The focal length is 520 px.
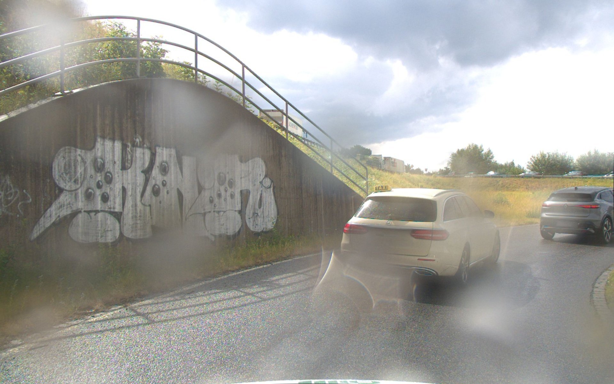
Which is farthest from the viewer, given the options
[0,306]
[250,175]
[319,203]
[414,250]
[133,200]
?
[319,203]

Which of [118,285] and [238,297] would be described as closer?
[238,297]

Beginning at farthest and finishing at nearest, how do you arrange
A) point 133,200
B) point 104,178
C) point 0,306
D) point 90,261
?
point 133,200, point 104,178, point 90,261, point 0,306

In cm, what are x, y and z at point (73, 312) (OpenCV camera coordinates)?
(-273, 134, 592)

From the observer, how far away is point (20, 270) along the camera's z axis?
7001mm

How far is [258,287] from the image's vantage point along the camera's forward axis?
7.62 metres

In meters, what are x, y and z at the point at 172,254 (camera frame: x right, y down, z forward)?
(-2.72, 1.22, 10.08)

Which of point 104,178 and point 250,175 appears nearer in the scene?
point 104,178

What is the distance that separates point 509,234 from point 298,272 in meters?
10.1

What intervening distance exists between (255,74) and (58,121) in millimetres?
6461

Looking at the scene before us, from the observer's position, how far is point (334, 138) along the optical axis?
1684 centimetres

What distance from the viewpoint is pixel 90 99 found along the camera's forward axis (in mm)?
9150

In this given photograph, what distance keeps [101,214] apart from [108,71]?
324 cm

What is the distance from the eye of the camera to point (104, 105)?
9.46 metres

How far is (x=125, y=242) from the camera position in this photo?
9.82 m

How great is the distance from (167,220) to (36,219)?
3.15 meters

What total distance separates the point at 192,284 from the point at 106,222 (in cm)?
260

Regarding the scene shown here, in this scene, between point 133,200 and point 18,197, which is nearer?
point 18,197

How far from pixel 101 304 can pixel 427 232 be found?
4375 mm

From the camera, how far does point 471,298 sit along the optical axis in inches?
287

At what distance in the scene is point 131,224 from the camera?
9.97m

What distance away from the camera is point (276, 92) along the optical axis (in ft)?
48.8

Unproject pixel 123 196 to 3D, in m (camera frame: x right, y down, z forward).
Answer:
(-3.58, 0.15, 9.78)
